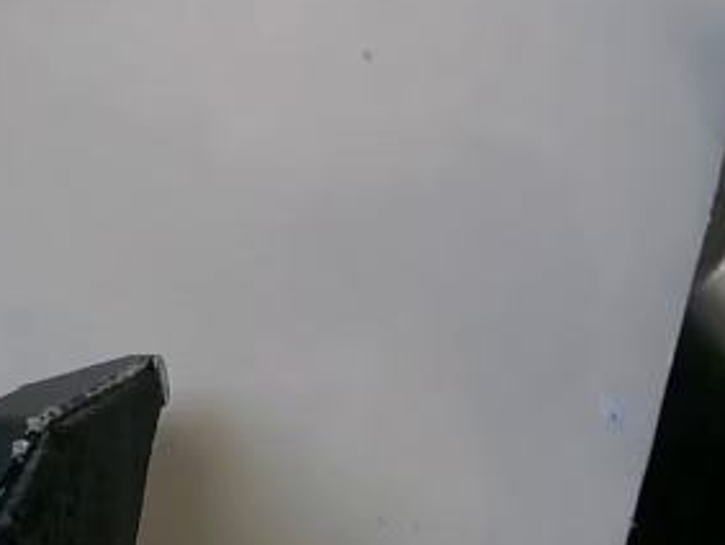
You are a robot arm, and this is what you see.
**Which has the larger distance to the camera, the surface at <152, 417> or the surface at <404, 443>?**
the surface at <404, 443>

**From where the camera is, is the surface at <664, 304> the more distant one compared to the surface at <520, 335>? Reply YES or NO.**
YES

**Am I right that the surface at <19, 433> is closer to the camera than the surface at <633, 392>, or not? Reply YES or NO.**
YES

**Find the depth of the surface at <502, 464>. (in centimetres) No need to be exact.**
13 cm

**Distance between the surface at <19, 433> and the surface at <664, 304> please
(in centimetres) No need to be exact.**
12 cm

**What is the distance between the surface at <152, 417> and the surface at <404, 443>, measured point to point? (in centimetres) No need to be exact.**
4 cm

